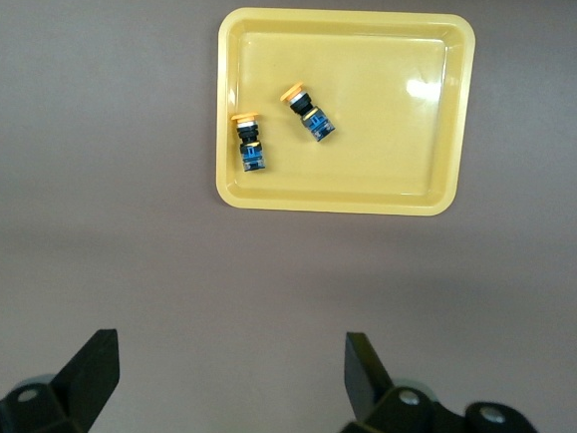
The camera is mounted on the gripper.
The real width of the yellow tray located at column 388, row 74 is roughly 33.5 cm.
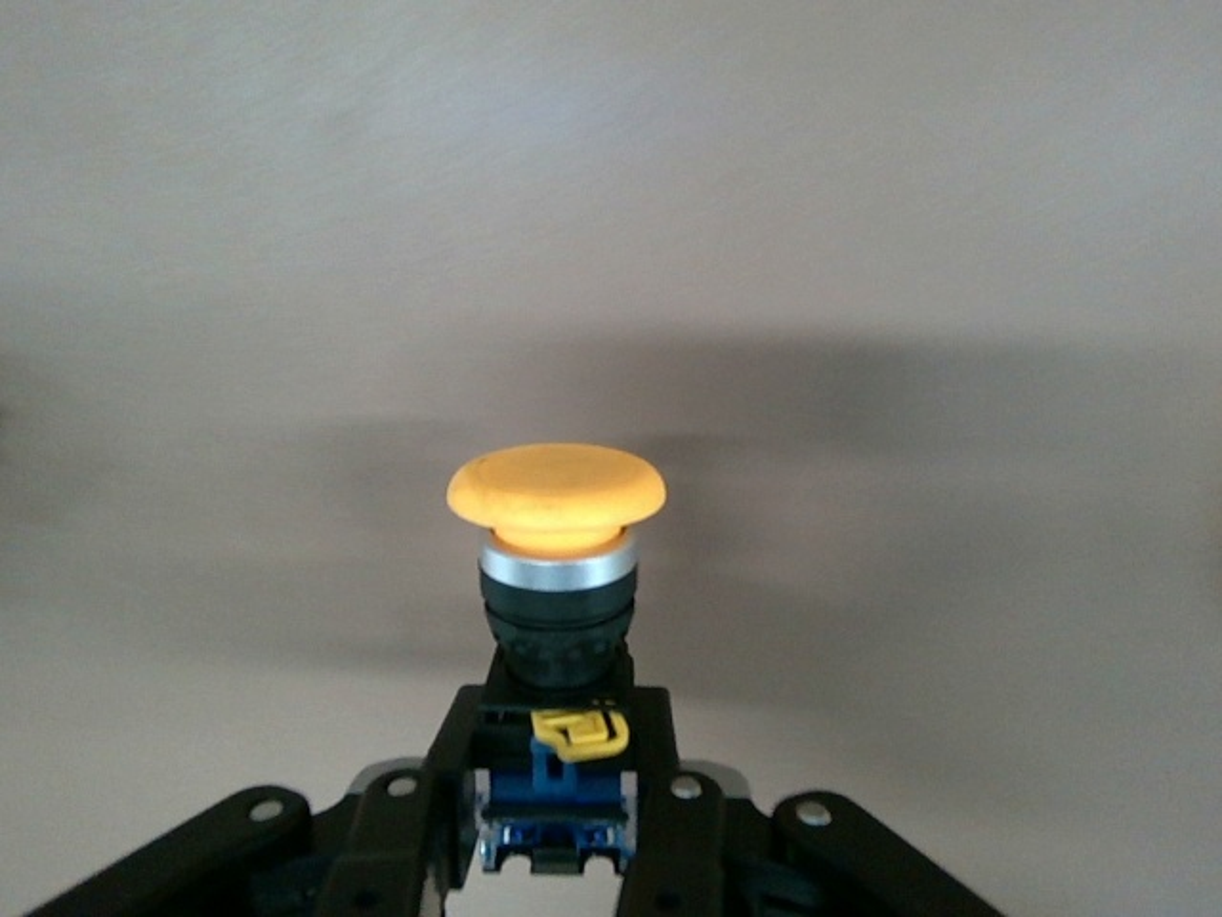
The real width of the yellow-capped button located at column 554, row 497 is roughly 3.9 cm.
